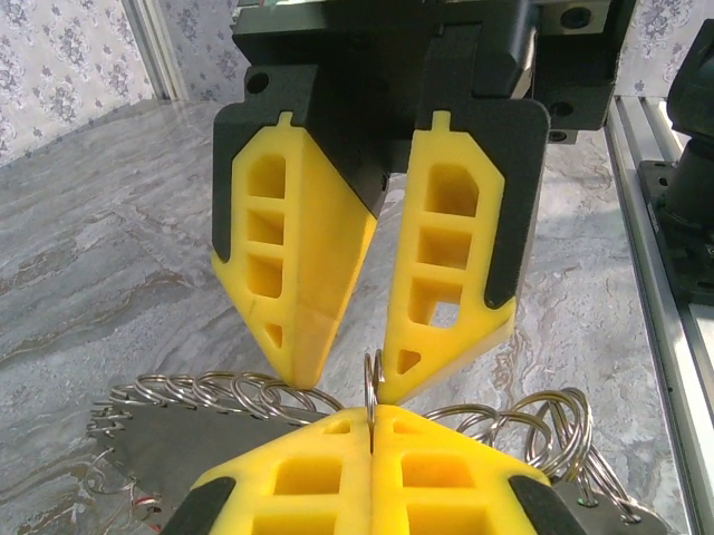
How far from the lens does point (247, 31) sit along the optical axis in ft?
0.34

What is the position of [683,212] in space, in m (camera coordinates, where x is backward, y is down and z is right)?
(-0.340, -0.044, 0.252)

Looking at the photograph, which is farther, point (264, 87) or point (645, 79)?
point (645, 79)

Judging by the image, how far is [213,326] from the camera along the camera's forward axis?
31.0 cm

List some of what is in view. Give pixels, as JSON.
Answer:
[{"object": "keyring", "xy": [369, 390]}]

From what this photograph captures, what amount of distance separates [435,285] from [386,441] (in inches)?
1.34

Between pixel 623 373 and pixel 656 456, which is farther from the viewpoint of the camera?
pixel 623 373

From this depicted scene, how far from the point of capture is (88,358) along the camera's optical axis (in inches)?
11.62

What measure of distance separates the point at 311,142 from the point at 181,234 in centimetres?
33.8

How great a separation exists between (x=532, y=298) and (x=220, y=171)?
259mm

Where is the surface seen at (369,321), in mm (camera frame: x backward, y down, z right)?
(-303, 37, 5)

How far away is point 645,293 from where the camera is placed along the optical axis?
306 millimetres

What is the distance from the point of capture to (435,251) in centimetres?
9.7

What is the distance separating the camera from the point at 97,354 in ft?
0.97

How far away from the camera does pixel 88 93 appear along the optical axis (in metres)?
0.67

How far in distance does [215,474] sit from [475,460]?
4.0 centimetres

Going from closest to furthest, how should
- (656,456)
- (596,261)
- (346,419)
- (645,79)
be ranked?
(346,419), (656,456), (596,261), (645,79)

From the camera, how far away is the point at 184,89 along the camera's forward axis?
808 millimetres
